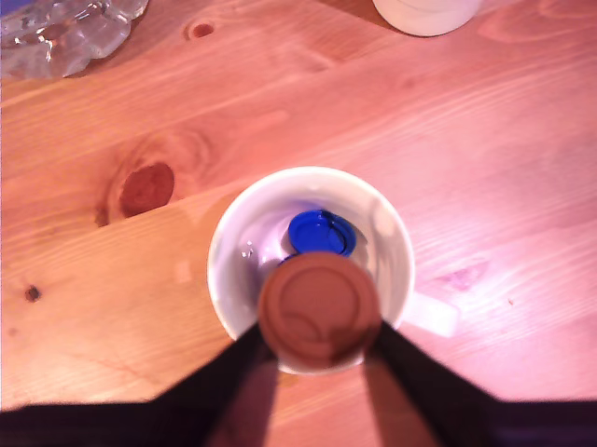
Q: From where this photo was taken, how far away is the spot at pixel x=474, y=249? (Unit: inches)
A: Approximately 9.7 inches.
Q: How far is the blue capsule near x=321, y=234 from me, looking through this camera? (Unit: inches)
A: Approximately 9.2 inches.
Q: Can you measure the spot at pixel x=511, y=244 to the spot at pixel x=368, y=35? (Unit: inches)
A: They're about 6.0 inches apart.
